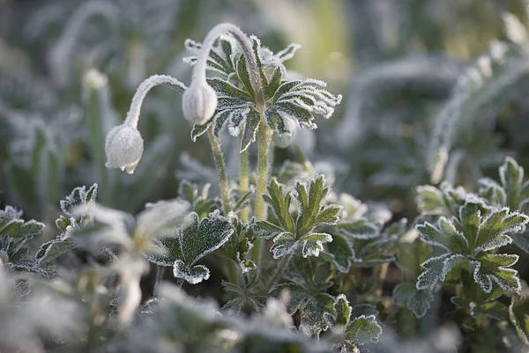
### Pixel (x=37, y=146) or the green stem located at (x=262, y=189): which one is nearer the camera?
The green stem located at (x=262, y=189)

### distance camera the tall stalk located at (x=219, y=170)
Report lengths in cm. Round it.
41 centimeters

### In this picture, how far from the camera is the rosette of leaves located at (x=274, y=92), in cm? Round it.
40 centimeters

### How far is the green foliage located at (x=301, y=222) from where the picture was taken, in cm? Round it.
40 centimeters

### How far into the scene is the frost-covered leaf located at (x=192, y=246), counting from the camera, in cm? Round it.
40 centimeters

